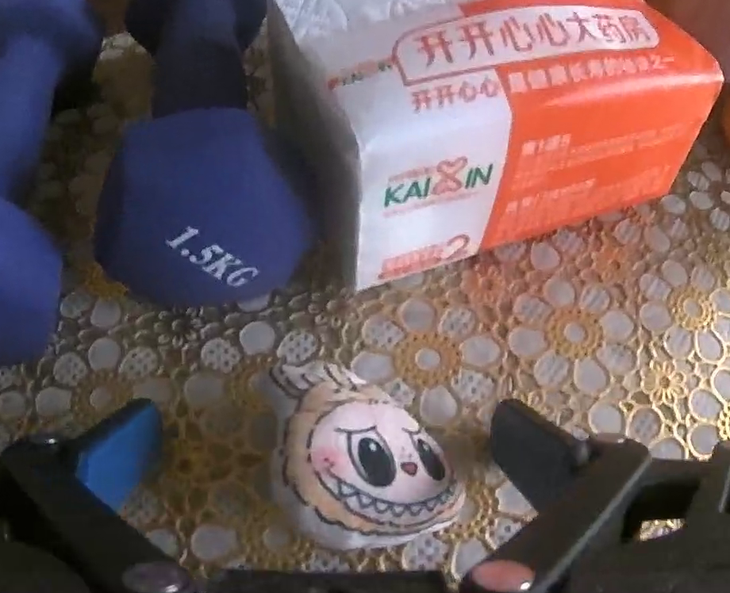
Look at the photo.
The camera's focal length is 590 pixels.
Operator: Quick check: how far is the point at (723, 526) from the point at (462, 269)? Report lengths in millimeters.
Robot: about 130 millimeters
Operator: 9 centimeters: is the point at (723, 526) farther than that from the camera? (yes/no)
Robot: no
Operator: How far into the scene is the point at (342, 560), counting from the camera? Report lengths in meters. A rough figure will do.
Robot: about 0.14 meters
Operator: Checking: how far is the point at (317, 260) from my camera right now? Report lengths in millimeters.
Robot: about 185 millimeters
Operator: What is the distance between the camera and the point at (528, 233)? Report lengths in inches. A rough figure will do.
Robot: about 7 inches
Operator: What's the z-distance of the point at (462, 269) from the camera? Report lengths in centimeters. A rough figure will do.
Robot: about 19 centimeters
